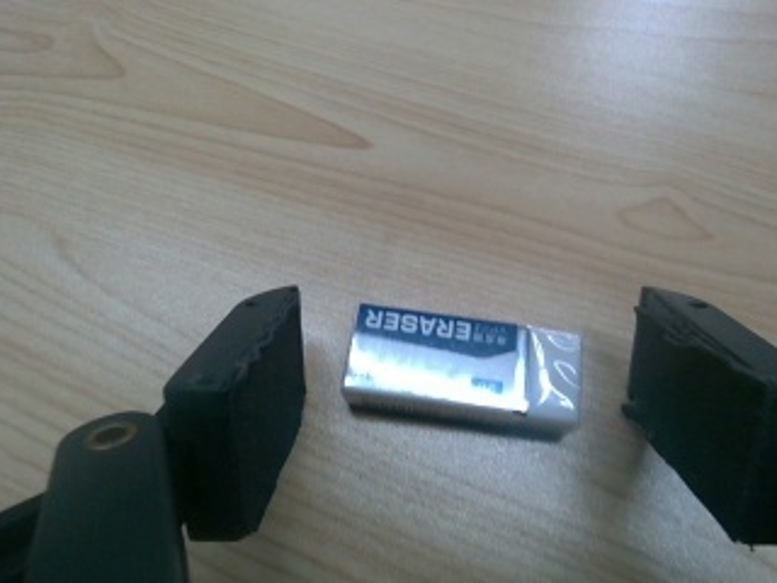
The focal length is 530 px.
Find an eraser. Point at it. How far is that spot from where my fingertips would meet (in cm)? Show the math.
Where the fingertips would meet: at (463, 321), depth ≈ 11.2 cm
Eraser: at (438, 365), depth ≈ 9.7 cm
Ahead = object depth − fingertip depth = 9.7 − 11.2 = -1.5 cm
Right of the fingertips ≈ -0.6 cm
Down from the fingertips ≈ 0.7 cm
Total distance = √(ahead² + right² + down²) = √((-1.5)² + (-0.6)² + 0.7²) = 1.8 cm
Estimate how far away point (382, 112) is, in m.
0.137
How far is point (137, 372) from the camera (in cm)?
10.7
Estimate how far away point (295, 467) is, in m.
0.099
